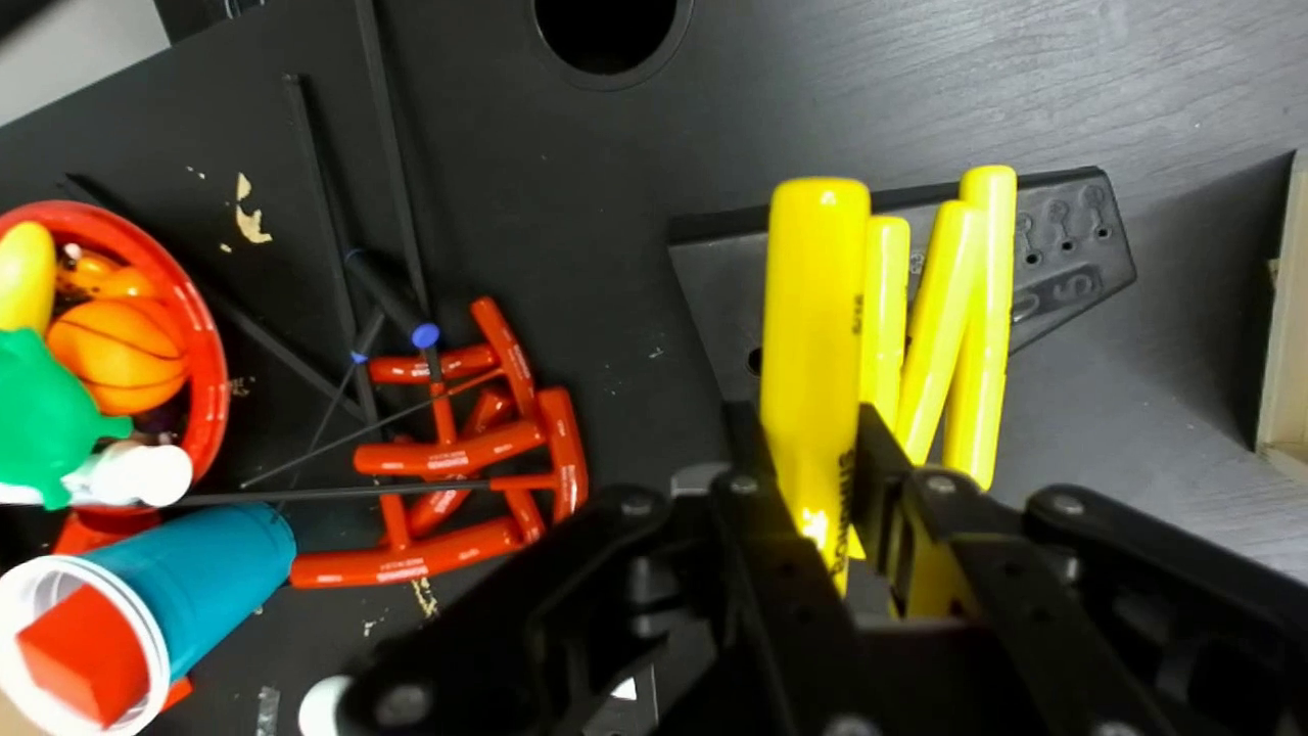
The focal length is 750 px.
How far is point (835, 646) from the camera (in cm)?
8.2
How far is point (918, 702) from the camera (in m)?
0.083
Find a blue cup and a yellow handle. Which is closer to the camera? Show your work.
Blue cup: at (201, 565), depth ~ 39.7 cm
Yellow handle: at (820, 205), depth ~ 14.2 cm
Depths: 14.2 < 39.7
Closer: yellow handle
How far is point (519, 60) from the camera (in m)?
0.378
